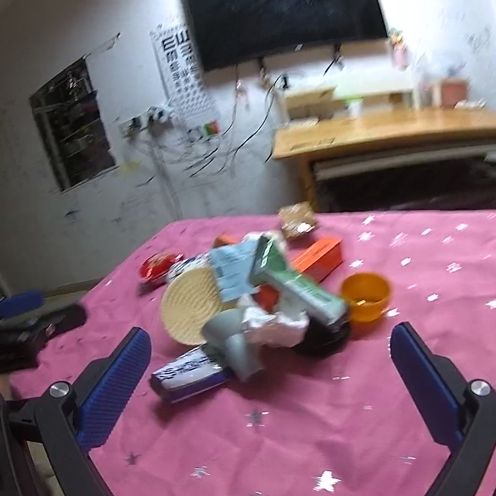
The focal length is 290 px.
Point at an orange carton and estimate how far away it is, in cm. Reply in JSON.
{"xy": [321, 256], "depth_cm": 25.2}
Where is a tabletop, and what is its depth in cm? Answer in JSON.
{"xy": [478, 284], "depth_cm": 19.4}
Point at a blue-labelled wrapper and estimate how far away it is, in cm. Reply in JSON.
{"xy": [187, 371], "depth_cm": 17.8}
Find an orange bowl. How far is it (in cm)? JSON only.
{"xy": [366, 296], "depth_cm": 22.3}
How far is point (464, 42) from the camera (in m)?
1.056
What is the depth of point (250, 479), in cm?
12.1
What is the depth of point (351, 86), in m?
1.246
